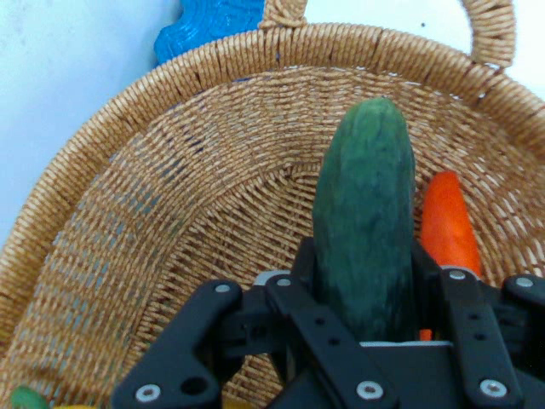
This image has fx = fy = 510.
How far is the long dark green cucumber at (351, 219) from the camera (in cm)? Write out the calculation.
Physical span: about 3.2 cm
Endpoints: (312, 220), (413, 218)
Span in pixels = sqrt((413 - 312)^2 + (220 - 218)^2) = 101 px
Depth = focal length * physical span / span in pixels = 510 * 3.2 / 101 = 16.2 cm
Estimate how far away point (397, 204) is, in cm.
15.7
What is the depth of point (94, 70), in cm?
39.5
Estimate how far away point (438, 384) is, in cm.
10.3
